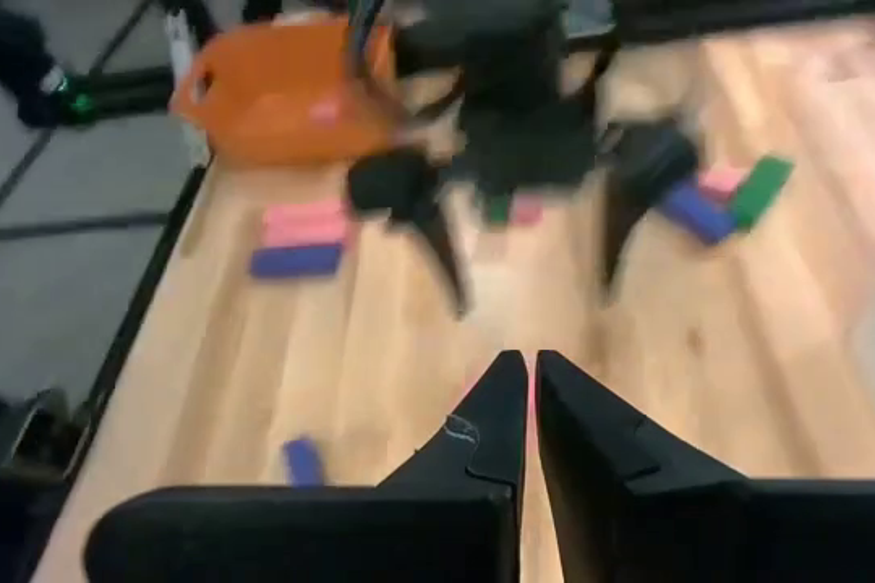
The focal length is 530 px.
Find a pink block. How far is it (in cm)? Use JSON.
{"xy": [723, 178], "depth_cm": 42.9}
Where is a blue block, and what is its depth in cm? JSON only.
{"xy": [281, 261], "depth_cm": 45.0}
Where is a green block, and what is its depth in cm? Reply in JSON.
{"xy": [759, 188], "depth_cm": 41.7}
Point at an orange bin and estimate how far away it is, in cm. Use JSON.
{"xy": [276, 102], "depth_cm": 59.8}
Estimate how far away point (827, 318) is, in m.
0.361
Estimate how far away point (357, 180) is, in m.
0.273
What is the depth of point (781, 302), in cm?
37.4
